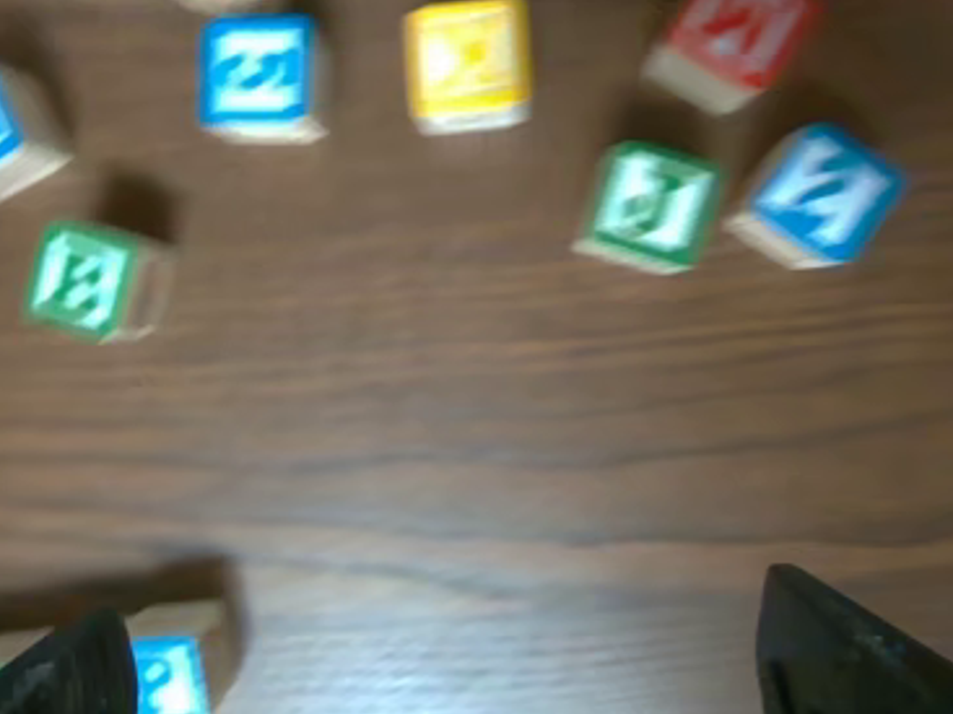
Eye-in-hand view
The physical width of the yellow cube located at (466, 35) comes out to 3.4 centimetres.
